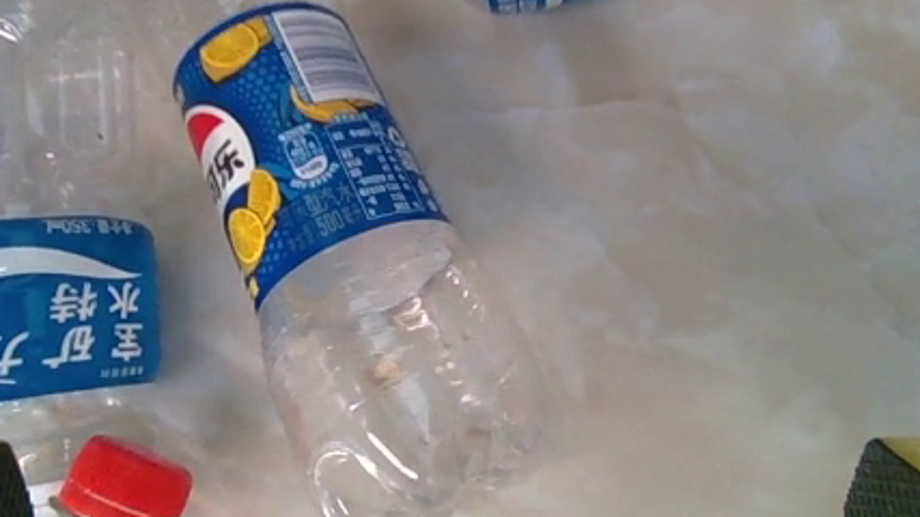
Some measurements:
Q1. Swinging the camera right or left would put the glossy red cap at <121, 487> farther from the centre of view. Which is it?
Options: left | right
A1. right

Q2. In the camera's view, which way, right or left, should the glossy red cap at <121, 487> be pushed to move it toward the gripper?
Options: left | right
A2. right

